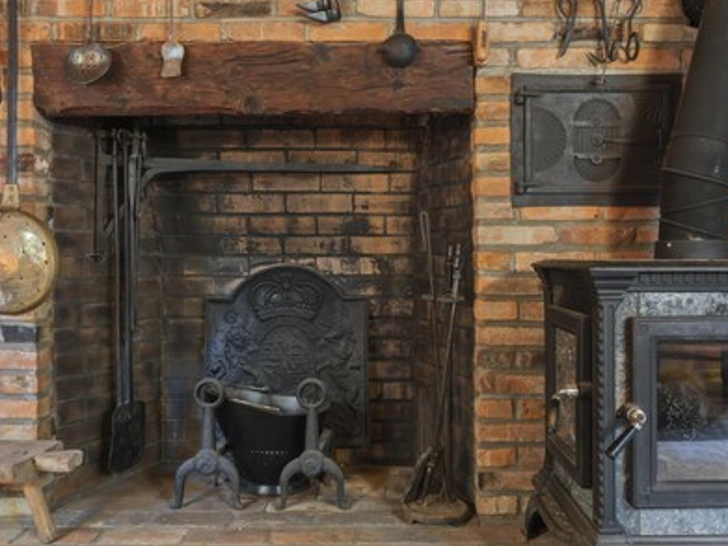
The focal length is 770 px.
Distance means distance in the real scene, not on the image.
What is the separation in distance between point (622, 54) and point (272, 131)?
1.31 metres

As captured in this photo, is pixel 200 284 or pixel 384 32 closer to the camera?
pixel 384 32

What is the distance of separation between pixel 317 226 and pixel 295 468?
0.94 metres

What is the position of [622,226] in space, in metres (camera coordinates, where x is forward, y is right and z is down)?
(2.39, 0.81, -0.15)

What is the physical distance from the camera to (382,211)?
298 centimetres

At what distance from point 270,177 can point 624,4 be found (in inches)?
55.7

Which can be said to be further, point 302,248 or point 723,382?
point 302,248

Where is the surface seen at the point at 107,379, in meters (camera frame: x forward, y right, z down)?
(2.84, -0.92, 0.38)

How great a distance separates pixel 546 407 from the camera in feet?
7.31

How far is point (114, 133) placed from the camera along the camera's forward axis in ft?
9.20

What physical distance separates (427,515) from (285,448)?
0.52 meters

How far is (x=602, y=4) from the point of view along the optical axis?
2.36 meters

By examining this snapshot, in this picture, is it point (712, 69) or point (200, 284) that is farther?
point (200, 284)

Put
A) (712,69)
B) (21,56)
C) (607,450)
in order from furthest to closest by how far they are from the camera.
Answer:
(21,56)
(712,69)
(607,450)

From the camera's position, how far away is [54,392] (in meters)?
2.57

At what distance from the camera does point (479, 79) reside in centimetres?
239

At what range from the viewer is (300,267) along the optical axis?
297cm

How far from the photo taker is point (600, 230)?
239cm

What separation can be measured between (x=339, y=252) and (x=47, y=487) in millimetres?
1278

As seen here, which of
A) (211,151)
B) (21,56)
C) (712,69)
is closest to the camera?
(712,69)

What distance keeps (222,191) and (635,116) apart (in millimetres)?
1545

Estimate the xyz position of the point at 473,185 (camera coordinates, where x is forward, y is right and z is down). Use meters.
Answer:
(2.43, 0.35, -0.28)

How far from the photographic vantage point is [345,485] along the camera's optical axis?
2.71 m
